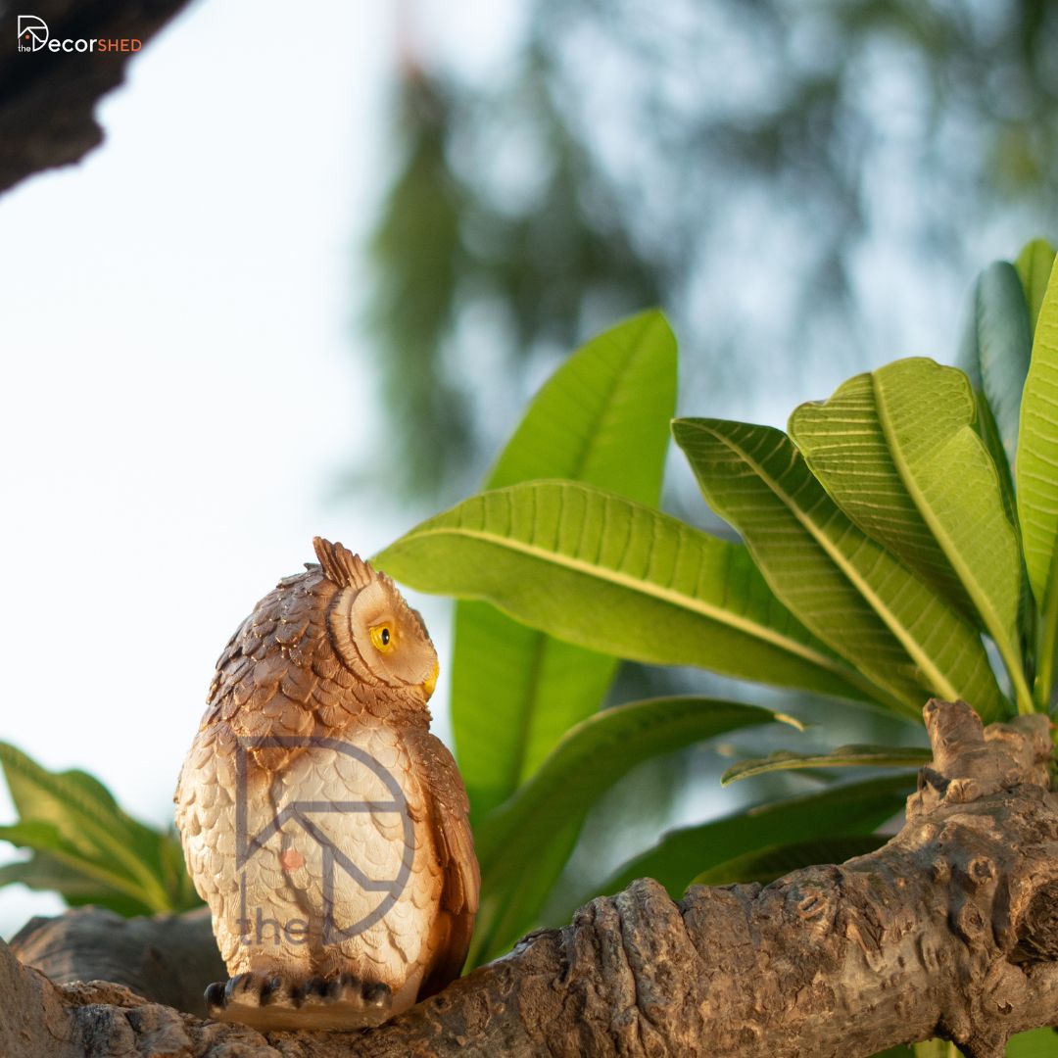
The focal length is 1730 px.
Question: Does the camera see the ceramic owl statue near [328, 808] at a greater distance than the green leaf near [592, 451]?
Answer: No

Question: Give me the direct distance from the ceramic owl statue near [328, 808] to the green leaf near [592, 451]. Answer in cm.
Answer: I get 26.2 centimeters.

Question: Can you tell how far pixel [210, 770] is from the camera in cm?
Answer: Roughly 46.3 centimeters.

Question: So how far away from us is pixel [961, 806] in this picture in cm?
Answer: It's roughly 49.5 centimeters from the lens.

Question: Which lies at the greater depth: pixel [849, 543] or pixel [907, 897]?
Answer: Pixel [849, 543] is more distant.

